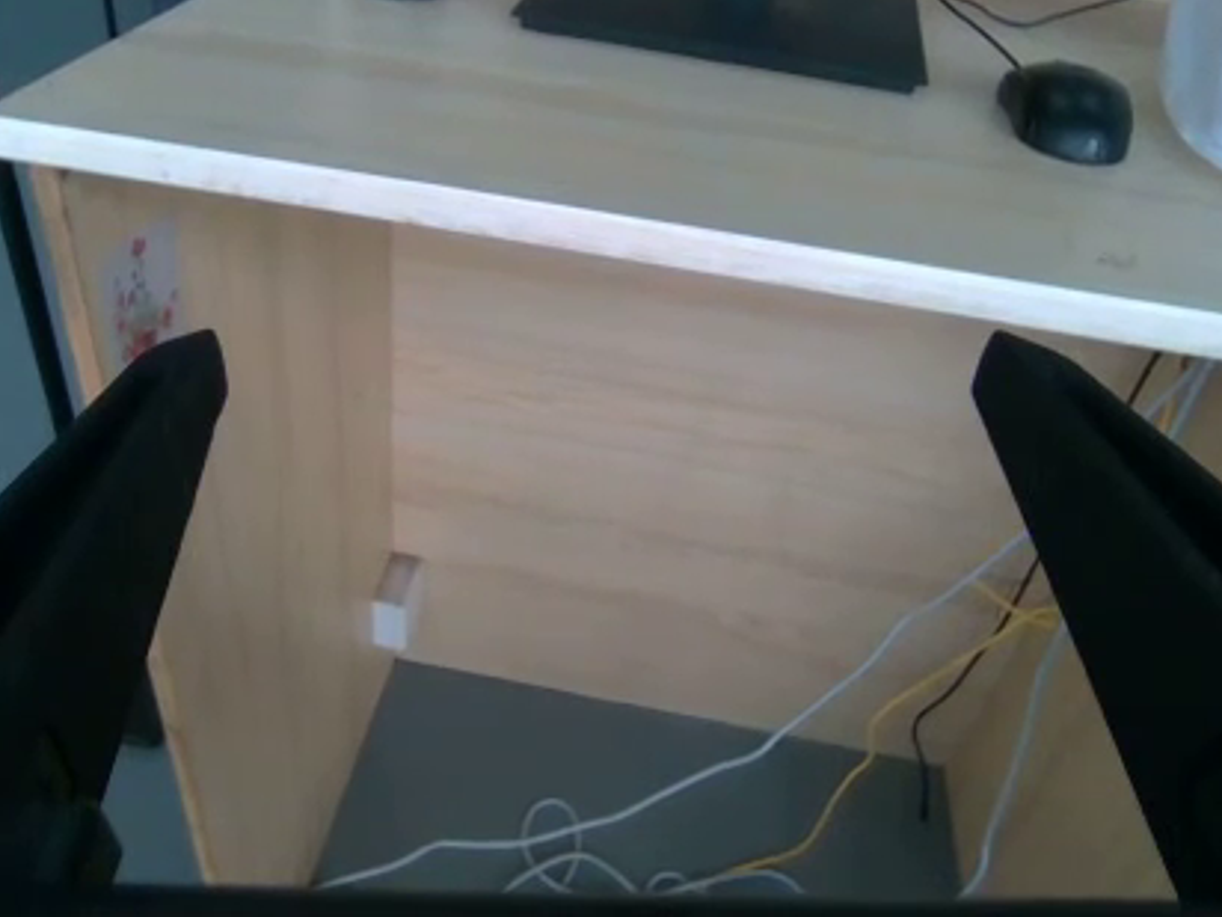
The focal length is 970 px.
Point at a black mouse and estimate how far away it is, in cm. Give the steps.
Pixel: (1060, 99)
Edge pixels: (999, 98), (1130, 124)
Span in pixels = √((1130 - 999)² + (124 - 98)²) = 134 px
True span ≈ 6.0 cm
Distance from the camera = focal length × true span / span in pixels = 970 × 6.0 / 134 = 43.4 cm
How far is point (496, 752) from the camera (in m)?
1.158
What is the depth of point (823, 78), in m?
0.493
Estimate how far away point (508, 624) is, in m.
1.187
